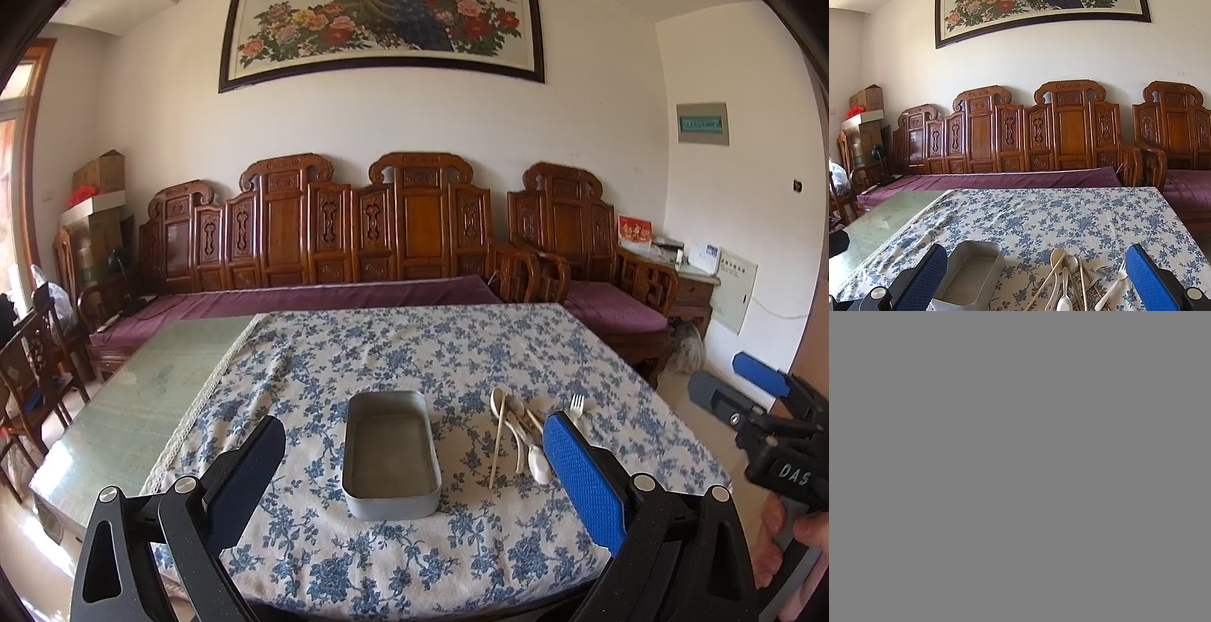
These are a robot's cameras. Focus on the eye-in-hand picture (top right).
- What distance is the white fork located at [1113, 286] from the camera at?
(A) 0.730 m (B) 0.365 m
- B
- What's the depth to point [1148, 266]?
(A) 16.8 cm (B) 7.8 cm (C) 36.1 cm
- B
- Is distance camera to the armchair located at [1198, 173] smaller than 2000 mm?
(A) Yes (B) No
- A
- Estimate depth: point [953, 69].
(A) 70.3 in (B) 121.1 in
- A
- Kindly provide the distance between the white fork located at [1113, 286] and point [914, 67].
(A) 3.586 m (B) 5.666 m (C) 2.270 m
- C
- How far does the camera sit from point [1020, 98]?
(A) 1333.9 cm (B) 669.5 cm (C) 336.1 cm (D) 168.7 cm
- D
